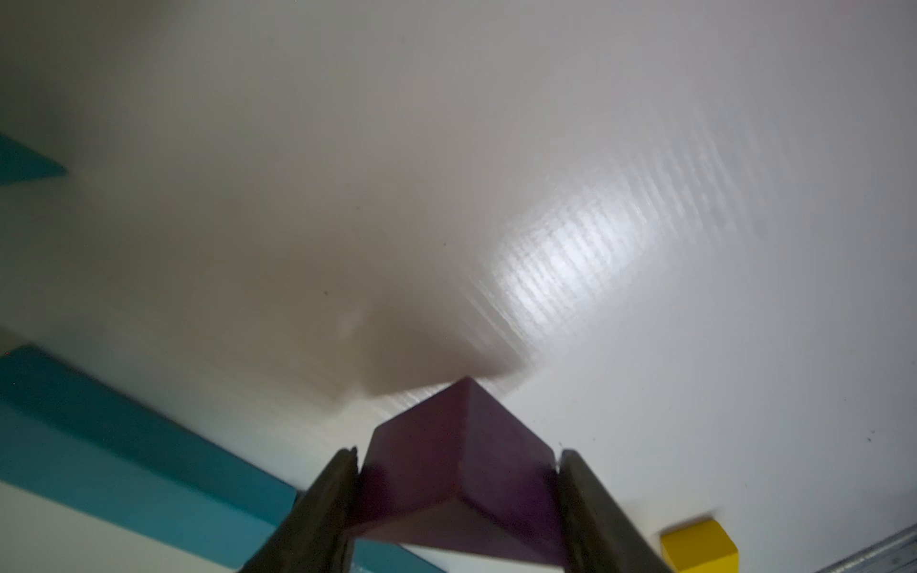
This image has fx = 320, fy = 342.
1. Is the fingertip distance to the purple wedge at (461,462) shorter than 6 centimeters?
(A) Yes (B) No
(A) Yes
